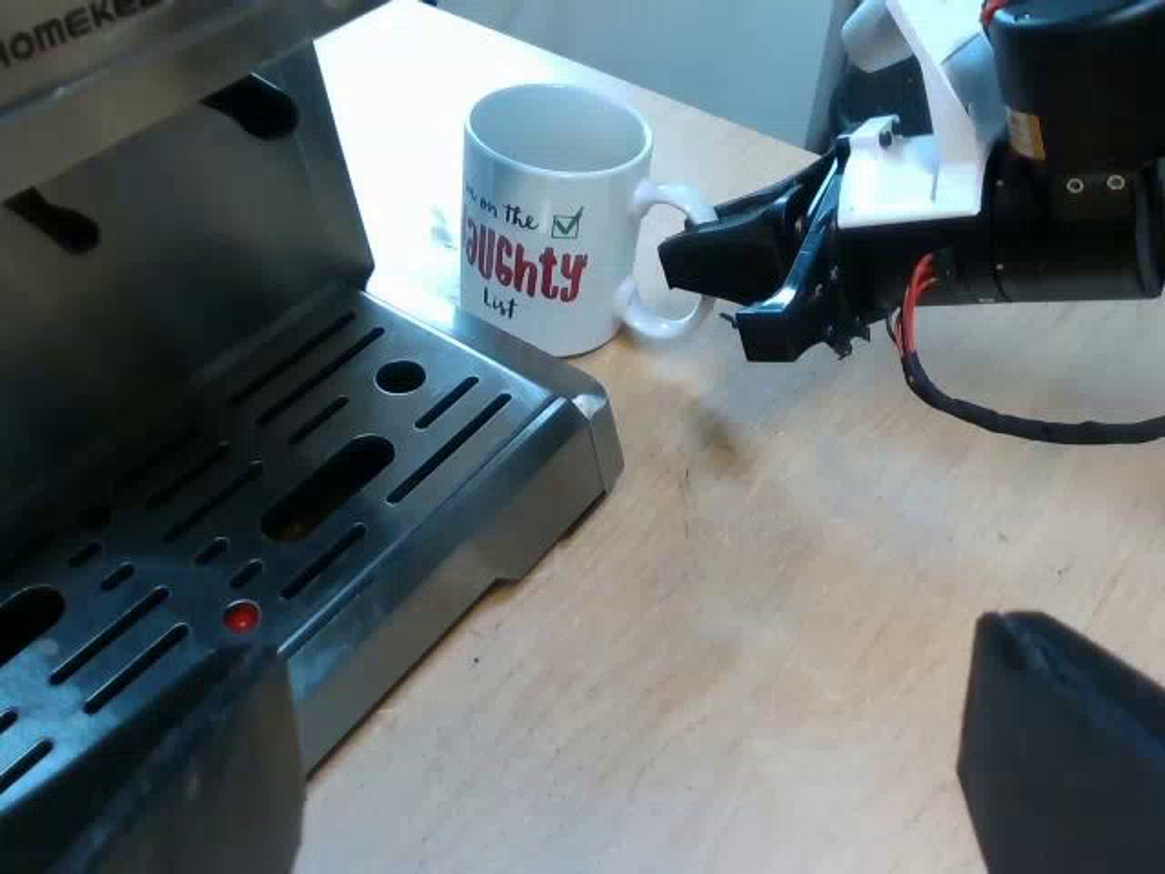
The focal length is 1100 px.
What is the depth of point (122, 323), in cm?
36.5
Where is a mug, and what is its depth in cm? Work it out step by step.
Location: (545, 219)
Edges: (585, 86), (585, 354)
Apparent size = 354 - 86 = 268 px
Actual size ≈ 11.6 cm
Depth = focal length × actual size / apparent size = 1100 × 11.6 / 268 = 47.6 cm
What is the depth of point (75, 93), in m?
0.20
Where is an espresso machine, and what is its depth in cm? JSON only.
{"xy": [164, 255], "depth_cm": 36.7}
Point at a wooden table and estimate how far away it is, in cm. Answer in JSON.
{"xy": [783, 601], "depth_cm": 42.4}
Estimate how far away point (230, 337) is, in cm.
41.1
